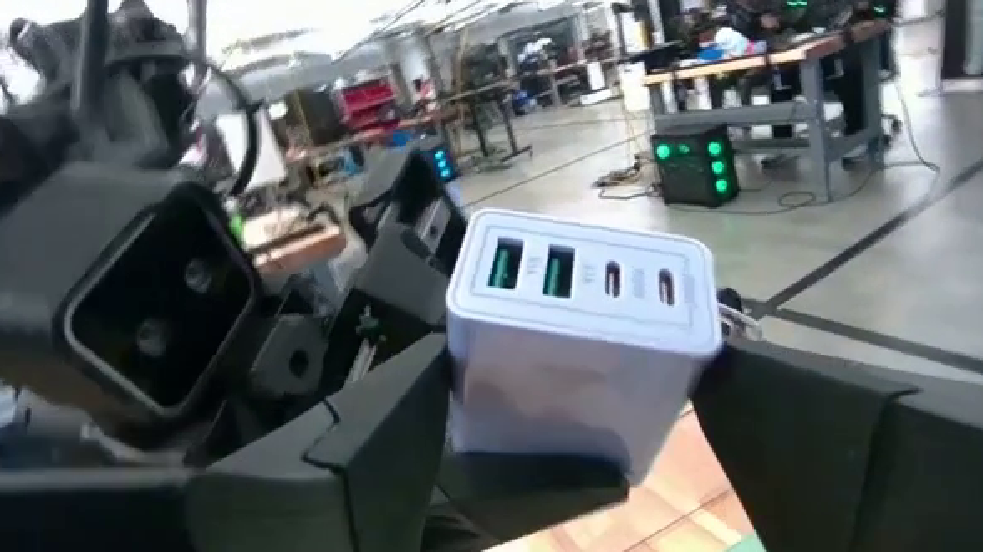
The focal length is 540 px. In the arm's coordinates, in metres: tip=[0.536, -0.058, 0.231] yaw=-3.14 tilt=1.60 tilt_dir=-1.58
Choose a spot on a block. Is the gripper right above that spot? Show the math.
Block: at (575, 360)
Going straight down, the gripper lands at: (578, 359)
Gap right in the picture ≈ 0.000 m
Gap up in the picture ≈ -0.016 m
Picture right, in the arm's axes = (cos(yaw), sin(yaw)) = (cos(-3.14), sin(-3.14)) = (-1.000, -0.002)
Picture up, in the arm's axes = (-sin(yaw), cos(yaw)) = (0.002, -1.000)
Move = gap right × picture right + gap up × picture up = 0.000 × (-1.000, -0.002) + (-0.016) × (0.002, -1.000) = (0.000, 0.016) m
New position = tip + move = (0.536, -0.058) + (0.000, 0.016) = (0.536, -0.042) m
Length of the move = √(0.000² + 0.016²) = 0.016 m
Lined up (within 0.02 m)? 0.016 < 0.02, so yes
